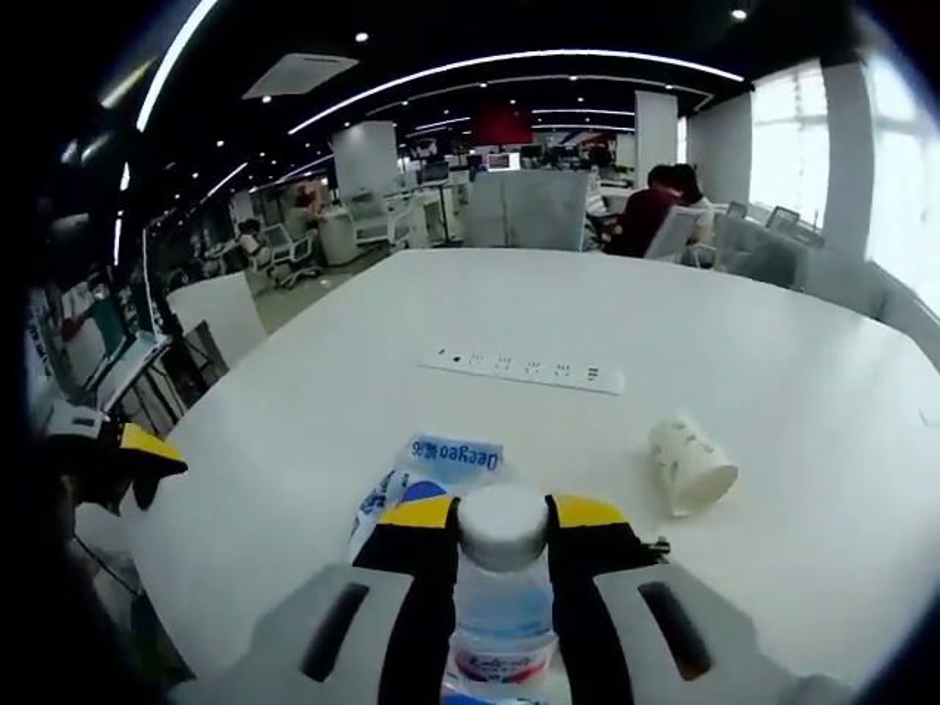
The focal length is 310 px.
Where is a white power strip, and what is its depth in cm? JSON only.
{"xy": [595, 378], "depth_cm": 42.4}
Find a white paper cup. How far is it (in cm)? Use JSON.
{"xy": [696, 470], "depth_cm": 21.0}
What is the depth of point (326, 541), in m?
0.241
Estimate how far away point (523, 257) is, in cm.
89.6
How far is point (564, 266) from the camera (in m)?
0.808
